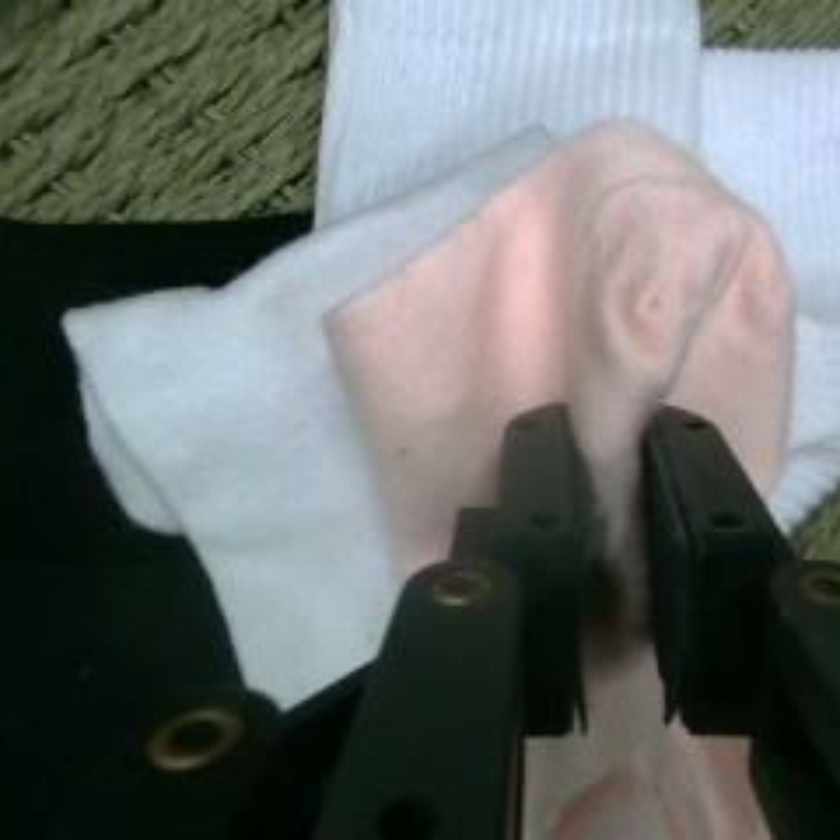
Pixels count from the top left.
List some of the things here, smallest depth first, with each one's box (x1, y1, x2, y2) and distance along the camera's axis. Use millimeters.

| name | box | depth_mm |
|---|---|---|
| white sock | [63, 133, 553, 707] | 112 |
| white sock | [315, 0, 700, 224] | 140 |

